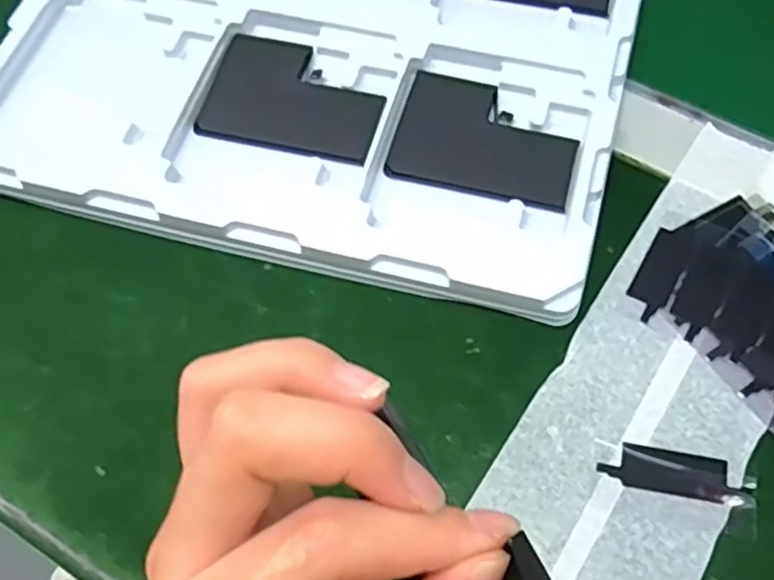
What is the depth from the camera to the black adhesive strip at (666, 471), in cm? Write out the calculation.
Opposite edges: (596, 466), (751, 494)
Physical span across the view ≈ 6.5 cm
Apparent span = √((751 - 596)² + (494 - 466)²) = 158 px
Focal length ≈ 700 px
Depth = focal length · physical span / apparent span = 700 · 6.5 / 158 = 28.8 cm
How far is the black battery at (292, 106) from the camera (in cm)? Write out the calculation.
Opposite edges: (211, 82), (380, 116)
Physical span across the view ≈ 8.8 cm
Apparent span = √((380 - 211)² + (116 - 82)²) = 172 px
Depth = focal length · physical span / apparent span = 700 · 8.8 / 172 = 35.8 cm
